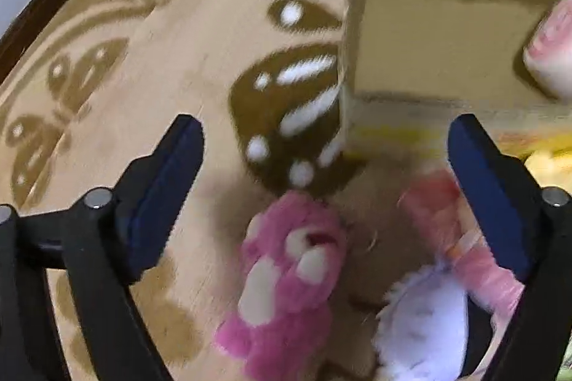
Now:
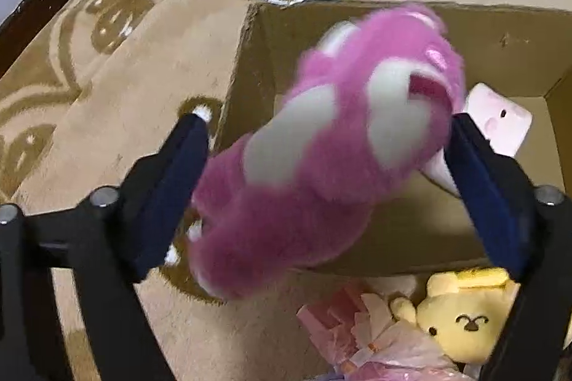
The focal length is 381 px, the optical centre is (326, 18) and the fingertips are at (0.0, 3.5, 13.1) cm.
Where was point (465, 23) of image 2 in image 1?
out of view
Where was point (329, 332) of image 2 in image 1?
[432, 217]
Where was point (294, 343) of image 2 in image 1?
[391, 235]
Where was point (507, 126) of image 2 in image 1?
out of view
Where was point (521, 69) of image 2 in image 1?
out of view
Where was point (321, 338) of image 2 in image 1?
[425, 224]
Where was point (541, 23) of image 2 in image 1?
out of view
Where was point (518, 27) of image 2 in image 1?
out of view
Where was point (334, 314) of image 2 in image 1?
[435, 198]
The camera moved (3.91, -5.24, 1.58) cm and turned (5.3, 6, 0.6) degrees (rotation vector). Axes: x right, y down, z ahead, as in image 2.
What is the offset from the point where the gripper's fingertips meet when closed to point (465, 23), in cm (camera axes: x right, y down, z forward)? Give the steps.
In image 1: out of view, so can't triangulate
Depth by eye ≈ 22.6 cm
Right of the camera ≈ 8.7 cm
Down from the camera ≈ 0.3 cm
Offset = (right, down, depth) - fingertips = (8.7, 0.3, 22.6) - (0.0, 3.5, 13.1) = (8.7, -3.2, 9.5) cm
Is that point where the fingertips would close? no
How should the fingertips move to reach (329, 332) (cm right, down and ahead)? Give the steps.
In image 1: (432, 217)
Lens distortion: too large to triangulate
Depth by eye ≈ 16.0 cm
Right of the camera ≈ 0.2 cm
Down from the camera ≈ 17.7 cm
Offset = (right, down, depth) - fingertips = (0.2, 17.7, 16.0) - (0.0, 3.5, 13.1) = (0.2, 14.2, 2.9) cm
Is that point where the fingertips would close? no
